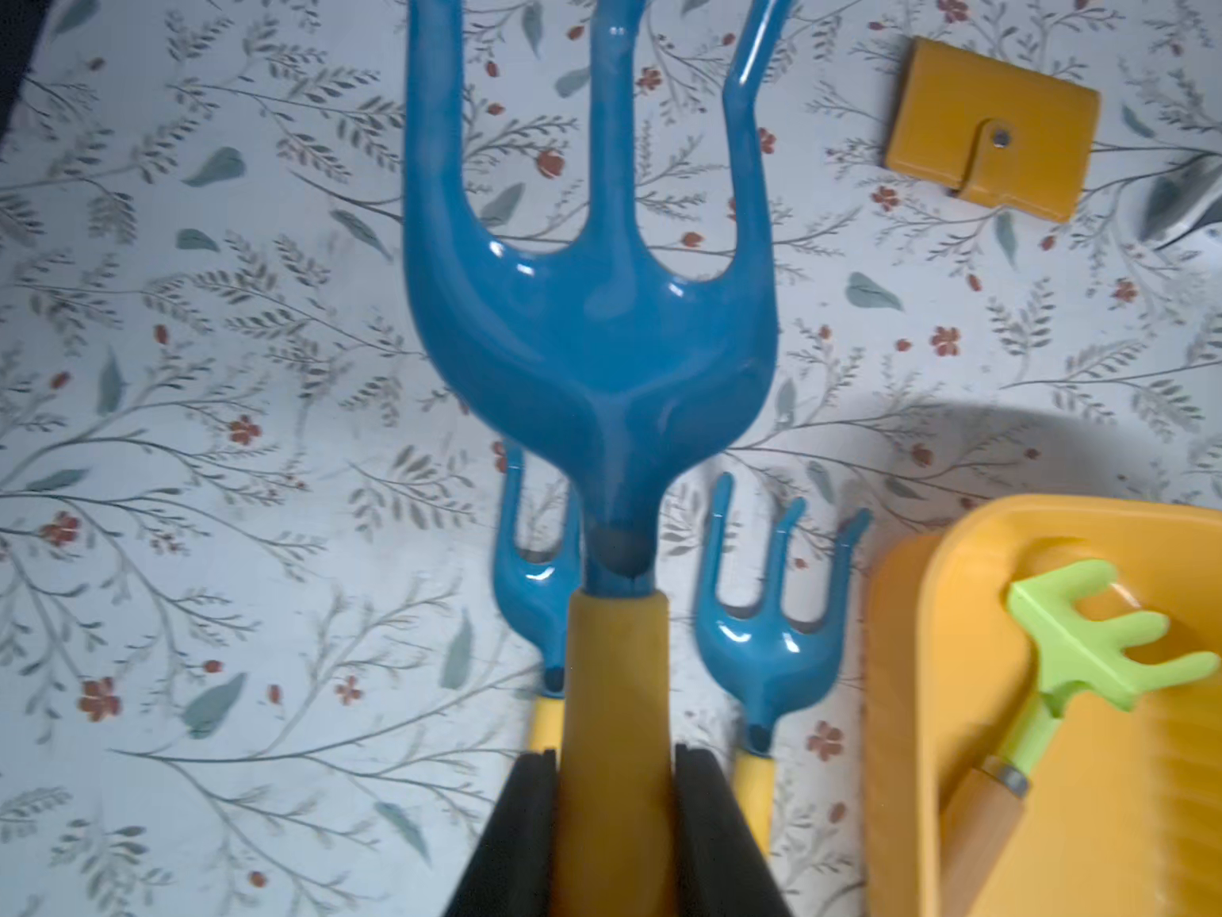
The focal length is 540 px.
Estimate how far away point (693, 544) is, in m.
0.26
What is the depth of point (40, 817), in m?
0.23
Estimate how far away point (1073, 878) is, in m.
0.24
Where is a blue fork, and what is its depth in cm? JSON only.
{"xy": [775, 665], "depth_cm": 24.8}
